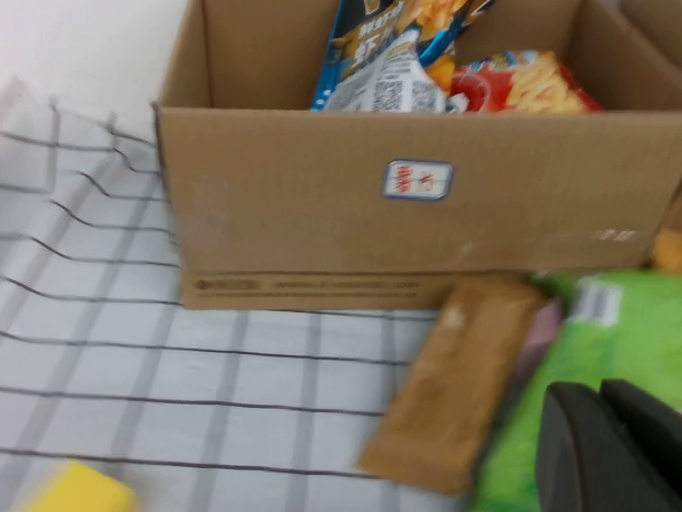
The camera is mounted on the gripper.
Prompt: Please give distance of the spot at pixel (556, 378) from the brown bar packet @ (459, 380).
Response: The vector from the spot at pixel (556, 378) to the brown bar packet @ (459, 380) has a length of 5.2 cm.

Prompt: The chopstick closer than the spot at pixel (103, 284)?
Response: I can't see the chopstick here.

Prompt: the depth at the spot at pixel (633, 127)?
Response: Along the camera's viewing axis, the spot at pixel (633, 127) is 35.4 cm out.

